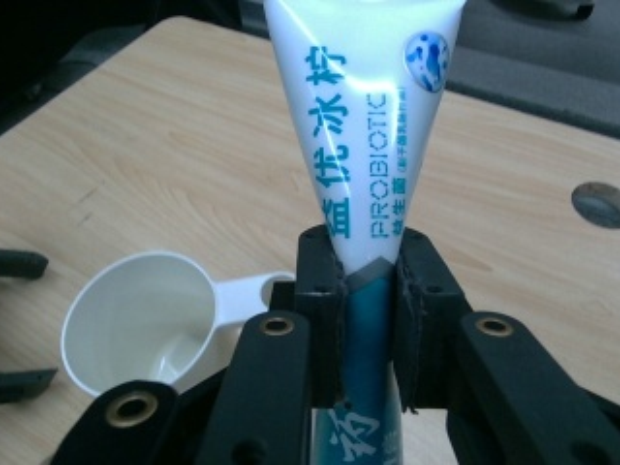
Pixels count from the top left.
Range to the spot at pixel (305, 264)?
~8.6 centimeters

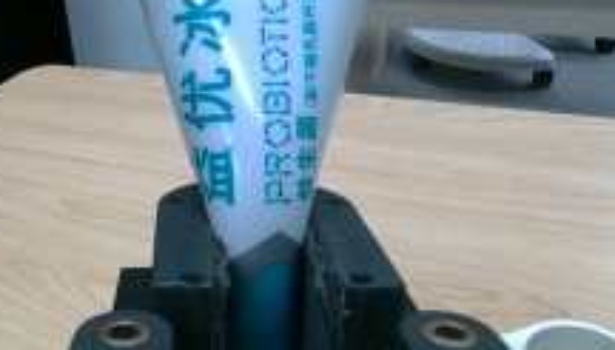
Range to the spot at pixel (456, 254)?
~30.1 centimeters

